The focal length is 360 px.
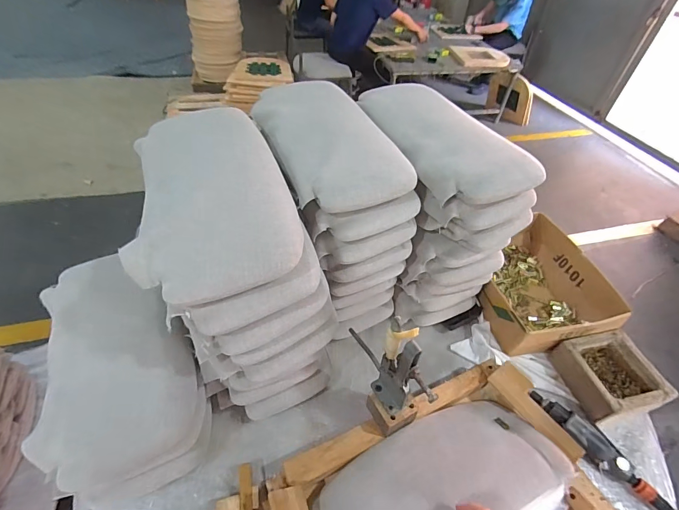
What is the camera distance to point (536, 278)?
3.411 ft

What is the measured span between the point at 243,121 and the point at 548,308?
88.4 centimetres

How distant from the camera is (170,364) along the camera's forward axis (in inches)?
24.75

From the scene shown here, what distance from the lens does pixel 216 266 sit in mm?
459

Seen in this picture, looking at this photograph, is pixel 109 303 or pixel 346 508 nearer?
pixel 346 508

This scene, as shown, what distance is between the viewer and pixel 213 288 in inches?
17.88

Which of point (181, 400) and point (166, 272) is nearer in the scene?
point (166, 272)

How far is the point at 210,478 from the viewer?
660 millimetres

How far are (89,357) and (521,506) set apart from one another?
74.5cm

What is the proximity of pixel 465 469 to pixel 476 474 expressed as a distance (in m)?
0.02

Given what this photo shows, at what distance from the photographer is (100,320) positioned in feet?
2.18

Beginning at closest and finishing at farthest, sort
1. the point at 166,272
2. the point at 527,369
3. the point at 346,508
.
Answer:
the point at 166,272
the point at 346,508
the point at 527,369

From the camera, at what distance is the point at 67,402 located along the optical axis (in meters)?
0.58

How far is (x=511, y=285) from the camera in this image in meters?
1.01

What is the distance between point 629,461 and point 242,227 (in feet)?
2.70

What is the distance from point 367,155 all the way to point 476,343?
52.5cm

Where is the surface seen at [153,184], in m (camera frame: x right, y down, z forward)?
(-0.297, -0.112, 0.575)

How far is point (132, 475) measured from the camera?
0.56 metres

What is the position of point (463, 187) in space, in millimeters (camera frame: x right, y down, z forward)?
(217, -118, 627)

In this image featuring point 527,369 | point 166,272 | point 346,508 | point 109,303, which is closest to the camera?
point 166,272

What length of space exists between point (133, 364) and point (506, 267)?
967mm

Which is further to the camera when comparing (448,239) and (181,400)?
(448,239)

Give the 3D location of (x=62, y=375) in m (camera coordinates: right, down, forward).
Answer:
(-0.459, 0.200, 0.596)
